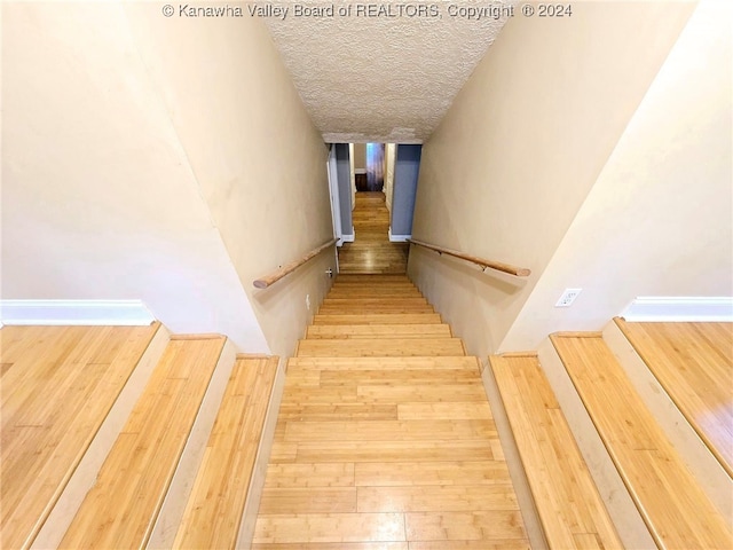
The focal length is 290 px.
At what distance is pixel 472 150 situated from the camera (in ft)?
6.34

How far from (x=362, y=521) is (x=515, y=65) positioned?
214 centimetres

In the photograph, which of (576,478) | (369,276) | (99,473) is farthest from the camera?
(369,276)

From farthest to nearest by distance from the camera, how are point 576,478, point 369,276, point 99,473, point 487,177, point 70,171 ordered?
point 369,276, point 487,177, point 576,478, point 99,473, point 70,171

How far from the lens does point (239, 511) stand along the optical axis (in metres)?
1.09

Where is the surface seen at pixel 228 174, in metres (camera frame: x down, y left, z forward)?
(-0.36, 0.50, 1.04)

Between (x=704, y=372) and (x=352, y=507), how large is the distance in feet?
5.50

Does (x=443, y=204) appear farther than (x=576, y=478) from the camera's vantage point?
Yes

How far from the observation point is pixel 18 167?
839 millimetres

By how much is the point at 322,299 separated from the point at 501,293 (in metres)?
2.30

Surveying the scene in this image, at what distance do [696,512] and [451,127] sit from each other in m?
2.53

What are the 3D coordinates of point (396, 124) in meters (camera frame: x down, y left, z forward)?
(-1.45, -0.29, 2.77)

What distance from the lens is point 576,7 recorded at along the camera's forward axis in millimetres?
958

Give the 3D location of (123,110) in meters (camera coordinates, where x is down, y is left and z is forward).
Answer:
(-0.41, 0.61, 0.72)

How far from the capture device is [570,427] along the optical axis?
1354 mm

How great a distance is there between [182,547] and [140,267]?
1.03 meters

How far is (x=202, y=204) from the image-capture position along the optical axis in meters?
0.91

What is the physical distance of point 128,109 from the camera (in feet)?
2.34

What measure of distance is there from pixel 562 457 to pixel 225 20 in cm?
220

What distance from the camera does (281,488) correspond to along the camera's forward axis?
4.31 ft

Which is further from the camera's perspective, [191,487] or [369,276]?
[369,276]

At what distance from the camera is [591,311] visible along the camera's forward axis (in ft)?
4.66
